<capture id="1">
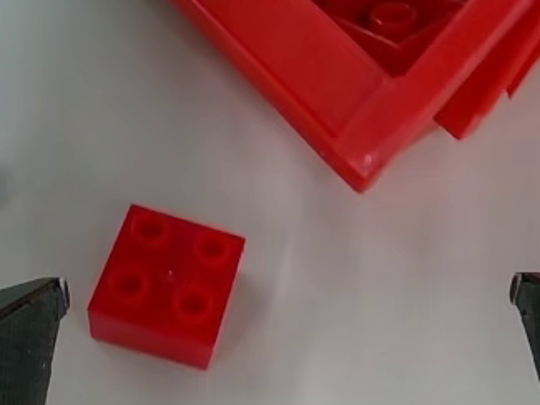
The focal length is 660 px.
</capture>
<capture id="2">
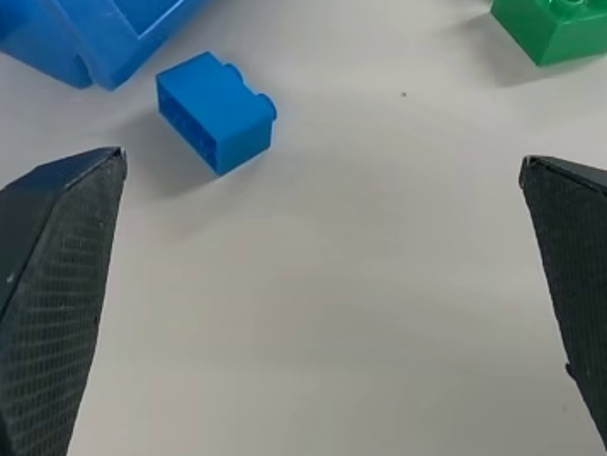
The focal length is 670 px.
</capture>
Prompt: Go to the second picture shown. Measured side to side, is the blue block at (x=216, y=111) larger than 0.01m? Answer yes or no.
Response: Yes.

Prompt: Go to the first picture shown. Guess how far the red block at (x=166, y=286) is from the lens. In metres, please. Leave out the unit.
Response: 0.168

